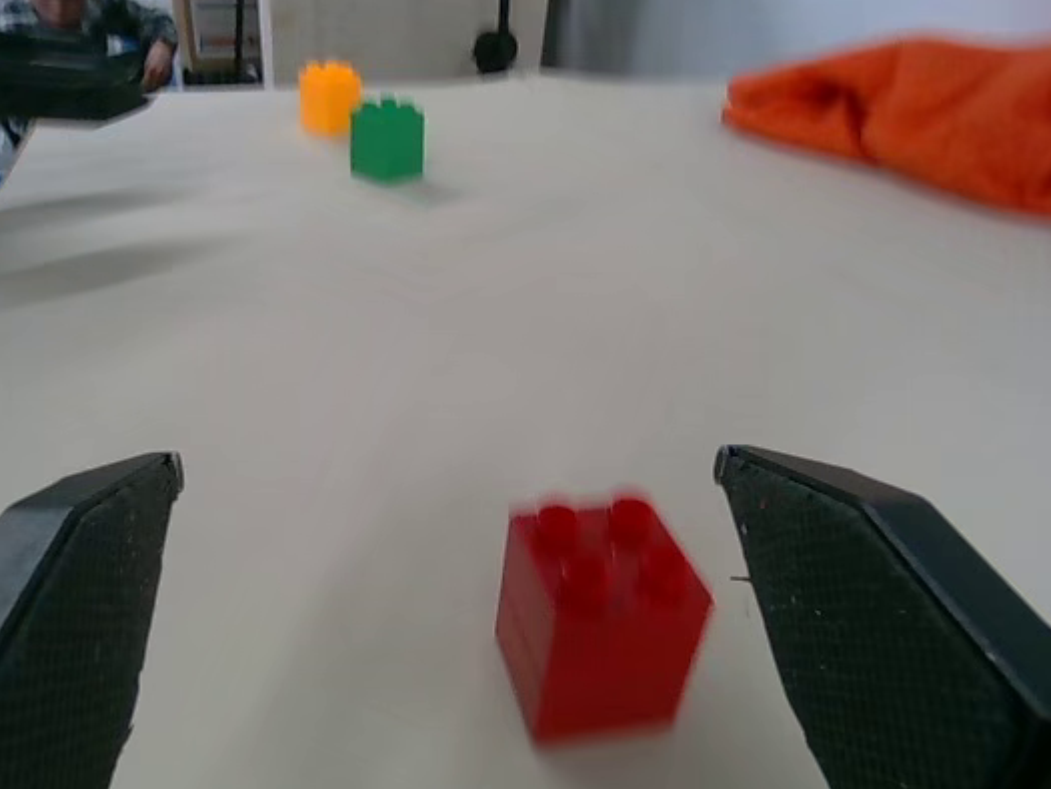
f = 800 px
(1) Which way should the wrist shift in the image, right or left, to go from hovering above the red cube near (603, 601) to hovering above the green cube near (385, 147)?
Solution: left
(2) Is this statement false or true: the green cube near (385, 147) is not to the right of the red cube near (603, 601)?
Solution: true
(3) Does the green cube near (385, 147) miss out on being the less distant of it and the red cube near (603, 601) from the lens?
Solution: yes
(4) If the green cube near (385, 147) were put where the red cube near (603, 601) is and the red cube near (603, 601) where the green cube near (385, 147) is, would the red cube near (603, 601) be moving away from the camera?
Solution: yes
